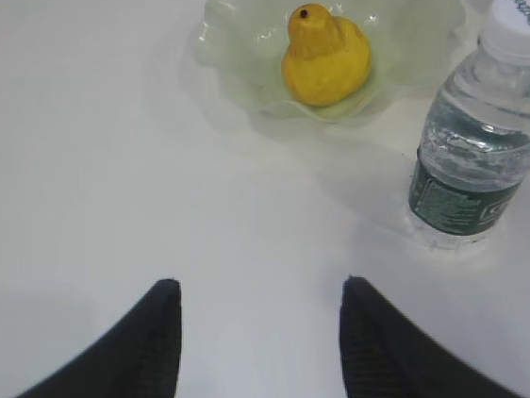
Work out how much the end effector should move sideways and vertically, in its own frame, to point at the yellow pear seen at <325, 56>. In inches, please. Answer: Right 2.1 in, up 1.6 in
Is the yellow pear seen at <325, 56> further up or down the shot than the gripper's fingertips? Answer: Up
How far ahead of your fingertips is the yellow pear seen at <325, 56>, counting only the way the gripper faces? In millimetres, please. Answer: 273 mm
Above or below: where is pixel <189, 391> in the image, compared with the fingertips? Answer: Below
